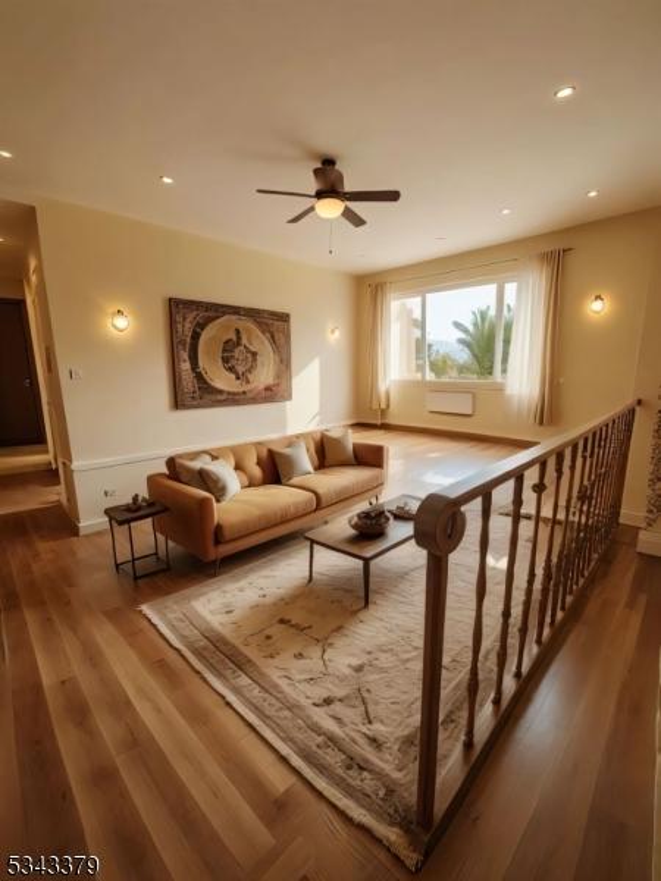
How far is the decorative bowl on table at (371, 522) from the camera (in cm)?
253.5
